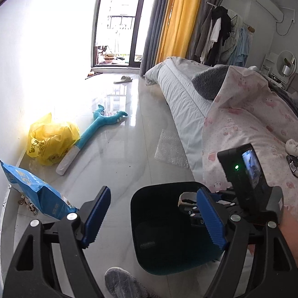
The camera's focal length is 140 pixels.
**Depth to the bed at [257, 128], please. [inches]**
13.0

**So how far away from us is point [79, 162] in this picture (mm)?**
691

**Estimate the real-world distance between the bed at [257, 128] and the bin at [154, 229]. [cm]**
51.9

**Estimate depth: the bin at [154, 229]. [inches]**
19.5

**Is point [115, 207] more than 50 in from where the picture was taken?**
no

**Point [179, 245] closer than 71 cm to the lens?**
yes

